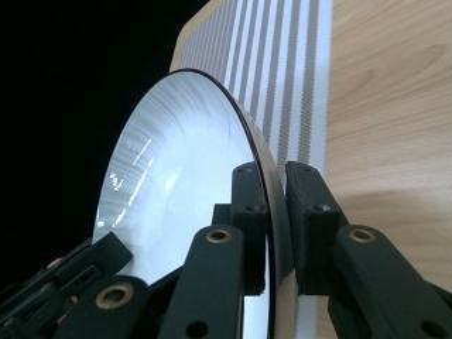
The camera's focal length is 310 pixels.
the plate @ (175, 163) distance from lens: 200 mm
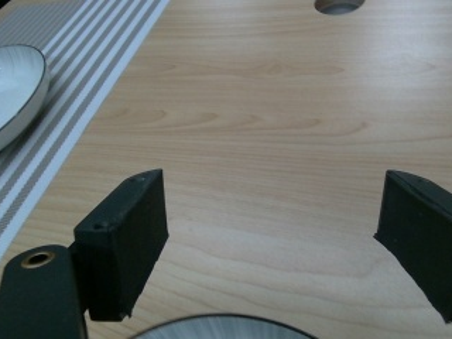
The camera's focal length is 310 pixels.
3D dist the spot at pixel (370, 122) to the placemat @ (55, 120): 291 mm
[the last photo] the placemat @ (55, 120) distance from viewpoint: 315 mm
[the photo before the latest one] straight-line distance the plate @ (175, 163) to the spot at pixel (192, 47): 338 mm
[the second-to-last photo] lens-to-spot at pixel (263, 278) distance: 77 mm
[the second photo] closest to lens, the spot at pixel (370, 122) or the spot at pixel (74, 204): the spot at pixel (370, 122)
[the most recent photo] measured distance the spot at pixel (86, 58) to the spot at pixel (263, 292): 333 mm
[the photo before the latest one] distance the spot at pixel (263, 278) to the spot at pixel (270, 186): 27 mm
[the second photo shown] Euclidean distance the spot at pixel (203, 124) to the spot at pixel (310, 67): 104 mm
